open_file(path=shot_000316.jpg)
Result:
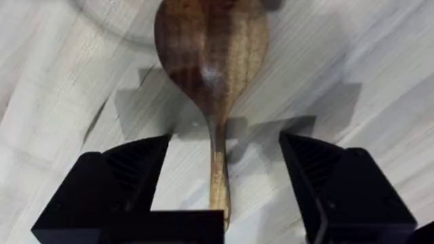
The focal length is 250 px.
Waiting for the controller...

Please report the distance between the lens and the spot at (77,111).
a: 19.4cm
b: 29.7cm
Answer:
a
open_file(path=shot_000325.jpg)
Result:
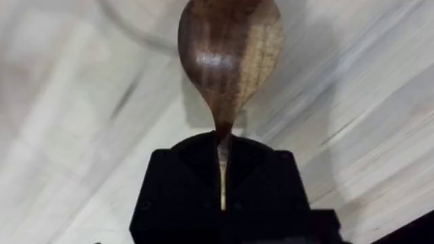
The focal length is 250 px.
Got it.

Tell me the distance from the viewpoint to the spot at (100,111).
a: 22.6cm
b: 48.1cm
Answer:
a
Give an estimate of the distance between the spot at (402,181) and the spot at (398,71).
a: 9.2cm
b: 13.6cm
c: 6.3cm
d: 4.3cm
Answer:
b
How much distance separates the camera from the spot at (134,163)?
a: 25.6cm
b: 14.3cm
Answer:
a
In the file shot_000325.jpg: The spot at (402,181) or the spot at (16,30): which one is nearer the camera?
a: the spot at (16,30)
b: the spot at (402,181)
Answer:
a
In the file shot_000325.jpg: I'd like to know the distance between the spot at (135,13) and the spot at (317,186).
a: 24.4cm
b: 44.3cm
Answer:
a
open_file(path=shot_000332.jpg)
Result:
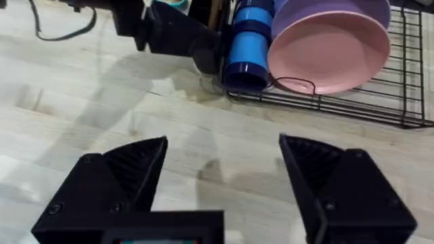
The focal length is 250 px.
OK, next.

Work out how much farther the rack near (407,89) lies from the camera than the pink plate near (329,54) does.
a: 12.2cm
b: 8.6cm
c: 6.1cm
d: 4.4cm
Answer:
b
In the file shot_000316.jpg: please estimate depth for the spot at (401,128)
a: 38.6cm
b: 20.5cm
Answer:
b
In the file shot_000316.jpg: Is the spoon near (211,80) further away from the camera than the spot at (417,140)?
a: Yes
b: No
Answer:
b
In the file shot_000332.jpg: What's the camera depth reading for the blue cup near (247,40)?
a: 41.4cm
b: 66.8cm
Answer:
a
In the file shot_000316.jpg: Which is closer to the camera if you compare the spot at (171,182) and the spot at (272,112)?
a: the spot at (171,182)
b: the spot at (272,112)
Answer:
b
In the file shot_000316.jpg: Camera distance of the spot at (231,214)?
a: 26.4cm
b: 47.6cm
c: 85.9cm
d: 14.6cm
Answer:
a
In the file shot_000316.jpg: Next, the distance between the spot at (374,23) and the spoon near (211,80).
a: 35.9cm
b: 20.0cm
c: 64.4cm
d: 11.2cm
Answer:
d
